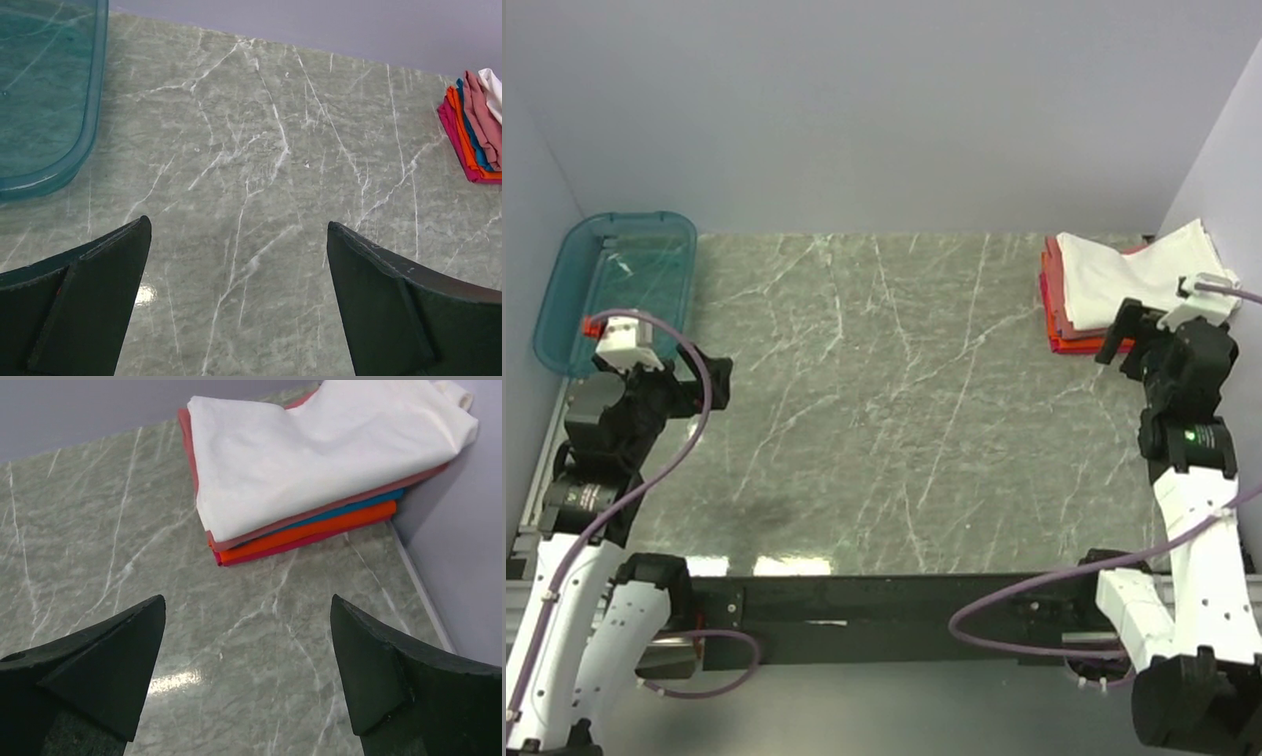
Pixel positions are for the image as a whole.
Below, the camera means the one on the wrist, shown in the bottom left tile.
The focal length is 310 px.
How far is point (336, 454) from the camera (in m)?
0.319
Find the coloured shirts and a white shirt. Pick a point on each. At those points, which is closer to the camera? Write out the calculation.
Coloured shirts: pixel (314, 531), depth ≈ 39.1 cm
White shirt: pixel (314, 450), depth ≈ 32.7 cm
Comparison: 32.7 < 39.1
Closer: white shirt
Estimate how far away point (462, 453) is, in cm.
30.6
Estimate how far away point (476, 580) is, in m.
0.333
